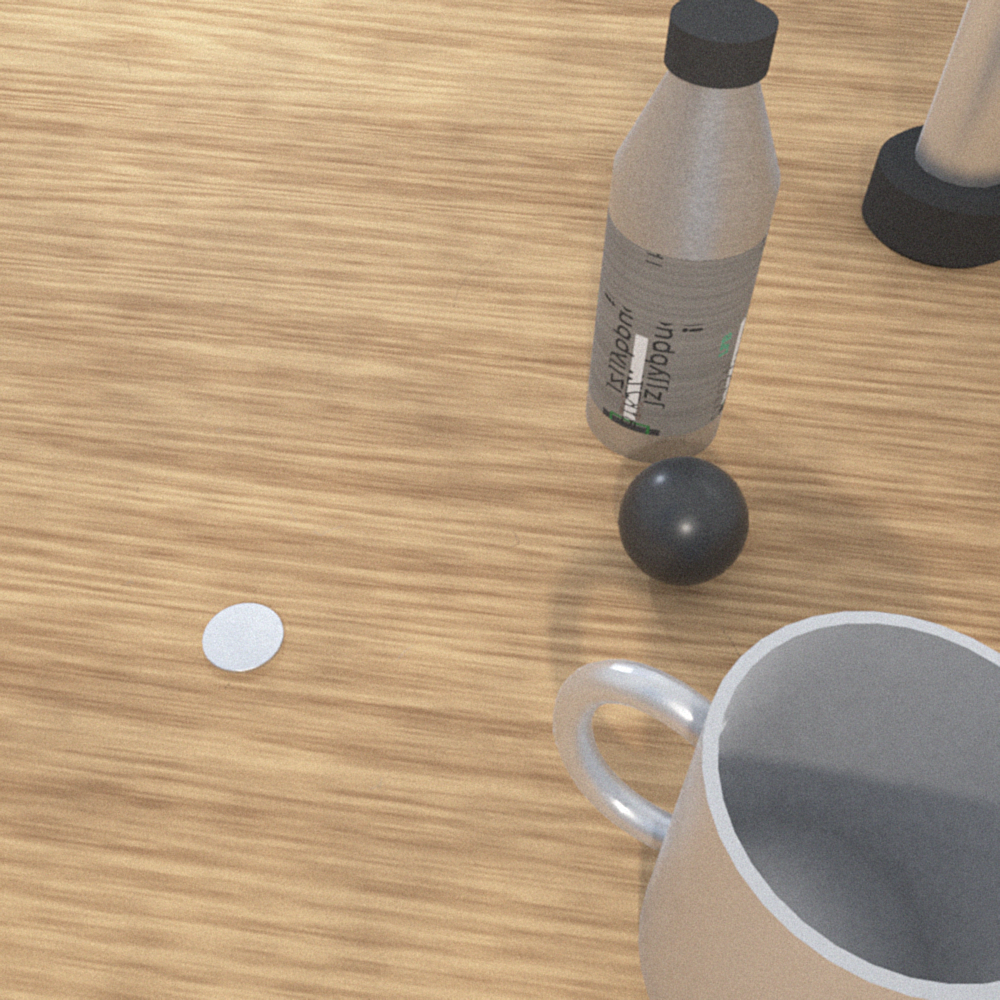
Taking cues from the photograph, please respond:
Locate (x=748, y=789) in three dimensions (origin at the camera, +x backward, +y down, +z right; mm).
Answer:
(-279, 78, 67)

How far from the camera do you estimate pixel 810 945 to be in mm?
177

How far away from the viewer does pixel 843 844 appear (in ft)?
0.95

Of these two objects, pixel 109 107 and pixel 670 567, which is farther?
pixel 109 107

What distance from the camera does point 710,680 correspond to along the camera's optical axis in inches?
12.94

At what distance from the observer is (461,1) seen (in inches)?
25.02

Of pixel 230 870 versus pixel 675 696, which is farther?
pixel 230 870

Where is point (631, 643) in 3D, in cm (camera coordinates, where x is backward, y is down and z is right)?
(-33.7, 4.7, 4.3)

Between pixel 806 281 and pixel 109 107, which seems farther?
pixel 109 107

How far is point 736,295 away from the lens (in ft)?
1.10

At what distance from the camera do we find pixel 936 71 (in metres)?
0.59

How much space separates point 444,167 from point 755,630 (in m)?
0.29

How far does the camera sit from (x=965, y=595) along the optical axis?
1.155ft

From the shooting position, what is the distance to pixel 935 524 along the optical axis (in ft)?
1.22

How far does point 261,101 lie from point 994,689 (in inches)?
18.90

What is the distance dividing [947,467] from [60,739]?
12.67 inches

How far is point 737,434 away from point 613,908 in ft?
0.62
